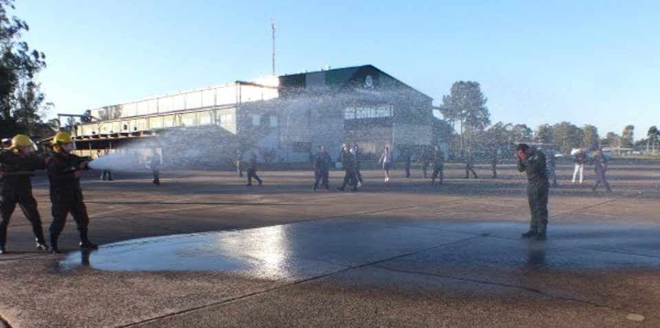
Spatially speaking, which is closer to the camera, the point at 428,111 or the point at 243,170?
the point at 243,170

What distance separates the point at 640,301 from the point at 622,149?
78821 mm

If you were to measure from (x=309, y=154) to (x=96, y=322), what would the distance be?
40812mm

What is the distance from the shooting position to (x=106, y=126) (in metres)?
62.2

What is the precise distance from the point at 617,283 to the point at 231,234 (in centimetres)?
584

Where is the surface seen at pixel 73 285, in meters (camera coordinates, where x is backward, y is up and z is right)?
(-4.95, -1.34, -2.84)

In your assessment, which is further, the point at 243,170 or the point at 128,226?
the point at 243,170

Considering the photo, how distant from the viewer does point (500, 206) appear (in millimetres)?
11883

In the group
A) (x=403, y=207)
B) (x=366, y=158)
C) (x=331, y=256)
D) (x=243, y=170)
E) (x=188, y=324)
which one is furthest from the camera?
(x=366, y=158)

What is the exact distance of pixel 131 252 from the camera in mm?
6609

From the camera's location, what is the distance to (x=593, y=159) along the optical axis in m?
15.4

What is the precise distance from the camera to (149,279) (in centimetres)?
514

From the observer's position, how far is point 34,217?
6777 millimetres

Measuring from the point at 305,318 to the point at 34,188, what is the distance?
67.2 ft

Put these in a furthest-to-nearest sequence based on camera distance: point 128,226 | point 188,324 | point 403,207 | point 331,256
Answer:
point 403,207
point 128,226
point 331,256
point 188,324

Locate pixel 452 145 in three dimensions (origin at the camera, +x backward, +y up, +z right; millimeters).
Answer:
(-62938, 2569, 17206)

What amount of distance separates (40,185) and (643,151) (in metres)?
90.0

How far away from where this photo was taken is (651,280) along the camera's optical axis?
16.4ft

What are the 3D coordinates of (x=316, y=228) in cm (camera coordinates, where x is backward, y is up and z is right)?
(-860, -124, -26)

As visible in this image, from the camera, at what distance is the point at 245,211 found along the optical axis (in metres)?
11.3

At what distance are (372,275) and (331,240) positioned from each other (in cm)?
215

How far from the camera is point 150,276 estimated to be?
17.3 ft
